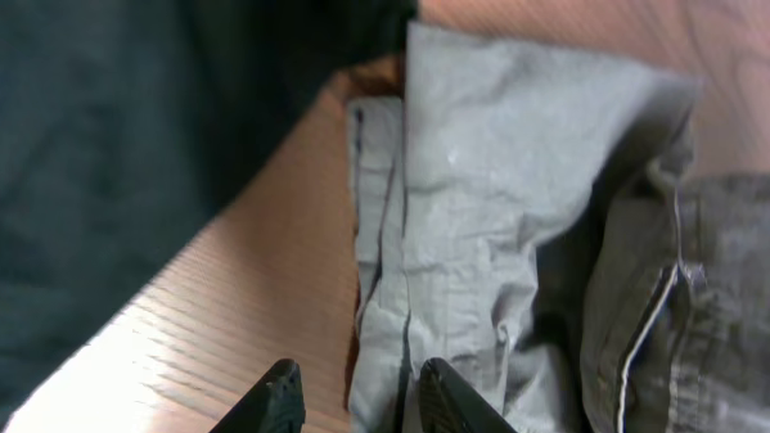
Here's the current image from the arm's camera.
Does the black garment seen at [129, 102] lie left or right of the jaws? left
So how far away from us is the black garment seen at [129, 102] in this picture in centimeters? Just the number. 18.3
how about the black garment seen at [129, 102], up or down from the gripper's centerline in the gripper cam? up
